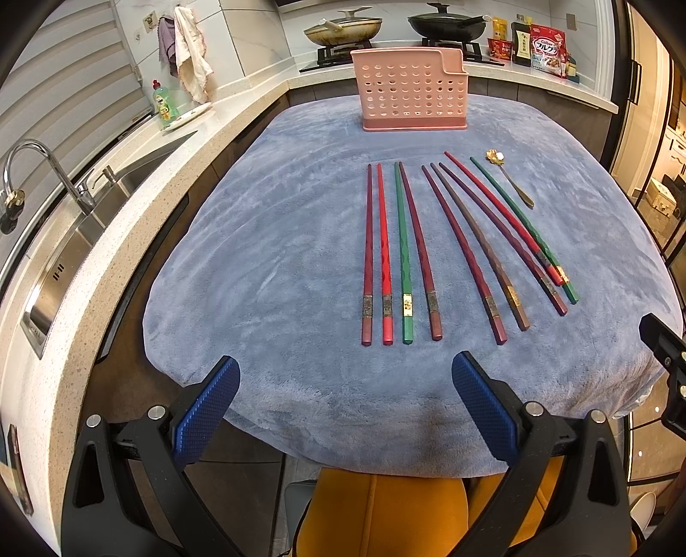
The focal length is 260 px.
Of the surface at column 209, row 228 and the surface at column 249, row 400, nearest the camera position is the surface at column 249, row 400.
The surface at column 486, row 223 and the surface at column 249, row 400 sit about 27 cm from each other.
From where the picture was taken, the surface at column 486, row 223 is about 24 cm away.
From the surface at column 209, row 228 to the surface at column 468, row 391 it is 33 cm.
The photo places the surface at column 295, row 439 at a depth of 18 cm.
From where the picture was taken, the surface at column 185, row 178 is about 36 cm away.
